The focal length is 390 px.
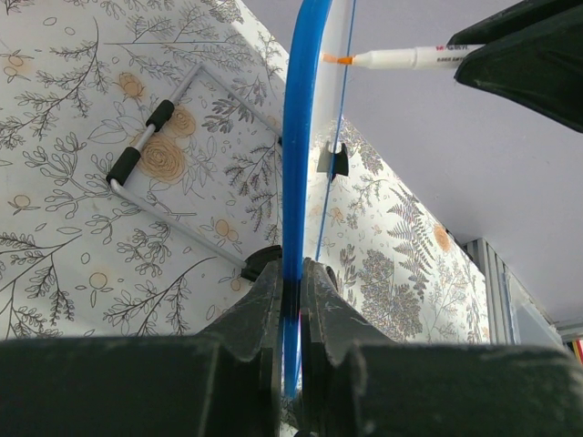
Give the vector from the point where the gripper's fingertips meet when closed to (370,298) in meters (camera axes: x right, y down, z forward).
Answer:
(0.074, 0.056, 0.224)

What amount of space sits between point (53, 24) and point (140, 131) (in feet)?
0.272

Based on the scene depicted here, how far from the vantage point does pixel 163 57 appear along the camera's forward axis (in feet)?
1.001

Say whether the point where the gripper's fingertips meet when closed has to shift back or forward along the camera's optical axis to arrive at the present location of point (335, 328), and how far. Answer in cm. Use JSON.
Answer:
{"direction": "back", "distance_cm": 6.6}

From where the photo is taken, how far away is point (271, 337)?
0.078 m

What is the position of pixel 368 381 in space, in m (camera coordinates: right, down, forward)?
(0.006, 0.013, 0.032)

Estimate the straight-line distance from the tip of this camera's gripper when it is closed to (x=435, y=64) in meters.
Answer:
0.113

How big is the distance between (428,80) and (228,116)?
0.931 ft

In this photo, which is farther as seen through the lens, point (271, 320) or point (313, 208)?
point (313, 208)

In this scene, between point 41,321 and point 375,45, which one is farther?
point 375,45

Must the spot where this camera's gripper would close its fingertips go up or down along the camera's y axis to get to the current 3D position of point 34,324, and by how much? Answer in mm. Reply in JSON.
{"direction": "down", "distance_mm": 29}

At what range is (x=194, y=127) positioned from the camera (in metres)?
0.300

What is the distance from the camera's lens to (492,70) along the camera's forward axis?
0.565 feet

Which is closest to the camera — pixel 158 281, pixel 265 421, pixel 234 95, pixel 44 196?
pixel 265 421

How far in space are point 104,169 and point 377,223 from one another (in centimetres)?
29.0

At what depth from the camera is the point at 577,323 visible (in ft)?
2.459

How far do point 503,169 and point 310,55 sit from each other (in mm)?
576

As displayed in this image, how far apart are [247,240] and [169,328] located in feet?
0.291

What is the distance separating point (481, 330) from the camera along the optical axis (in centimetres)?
51.5

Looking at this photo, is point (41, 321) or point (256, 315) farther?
point (41, 321)

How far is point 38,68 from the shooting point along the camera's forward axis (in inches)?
9.20

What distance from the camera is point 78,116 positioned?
239mm

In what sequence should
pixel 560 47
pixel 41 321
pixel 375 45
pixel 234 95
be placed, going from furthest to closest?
pixel 375 45, pixel 234 95, pixel 41 321, pixel 560 47

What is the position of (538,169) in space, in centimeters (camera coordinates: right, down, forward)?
(35.6, -7.0, 55.0)

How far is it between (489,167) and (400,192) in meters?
0.163

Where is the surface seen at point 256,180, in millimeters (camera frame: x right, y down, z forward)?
(-28, -31, 323)

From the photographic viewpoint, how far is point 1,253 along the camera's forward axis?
0.611 ft
